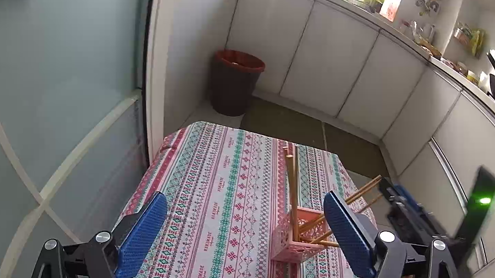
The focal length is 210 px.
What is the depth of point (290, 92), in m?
1.251
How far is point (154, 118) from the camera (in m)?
0.420
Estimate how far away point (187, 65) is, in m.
0.761
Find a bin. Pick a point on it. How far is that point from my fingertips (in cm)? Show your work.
Where the fingertips would meet: at (245, 192), depth ≈ 13.1 cm
Bin: at (236, 71), depth ≈ 95.6 cm
Forward = object depth - fingertip depth = 95.6 - 13.1 = 82.5 cm
Right of the fingertips ≈ -4.8 cm
Down from the fingertips ≈ -34.9 cm
Distance = √(forward² + right² + down²) = √(82.5² + (-4.8)² + (-34.9)²) = 89.7 cm
